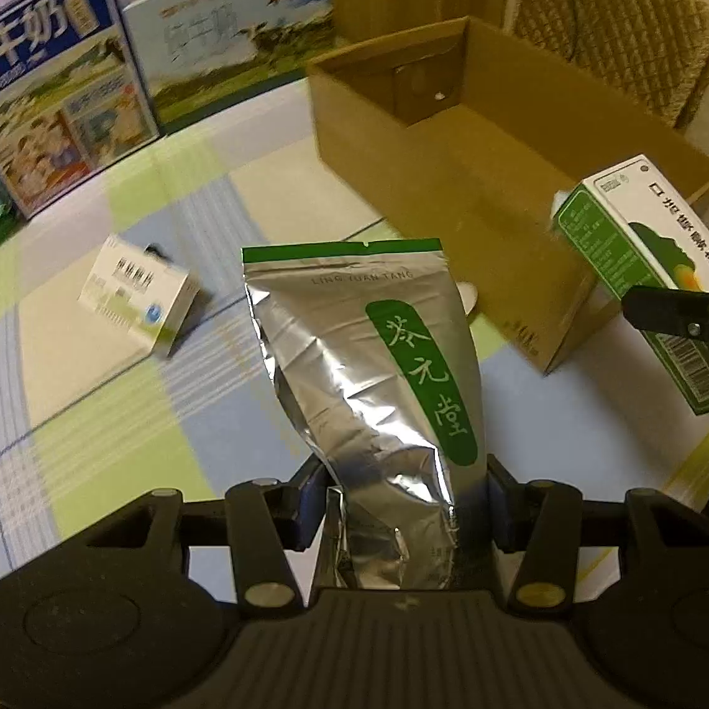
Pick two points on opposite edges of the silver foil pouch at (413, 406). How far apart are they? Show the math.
True size ≈ 5.6 cm
Edge pixels: (299, 434), (482, 390)
Size in pixels = √((482 − 299)² + (434 − 390)²) = 188 px
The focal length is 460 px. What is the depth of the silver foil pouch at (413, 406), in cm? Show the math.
Distance = focal length × true size ÷ size in pixels = 460 × 5.6 ÷ 188 = 13.7 cm
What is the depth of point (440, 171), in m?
0.304
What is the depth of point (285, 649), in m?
0.049
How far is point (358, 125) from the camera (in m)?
0.360
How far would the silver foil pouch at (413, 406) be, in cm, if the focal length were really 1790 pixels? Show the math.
Distance = focal length × true size ÷ size in pixels = 1790 × 5.6 ÷ 188 = 53.3 cm
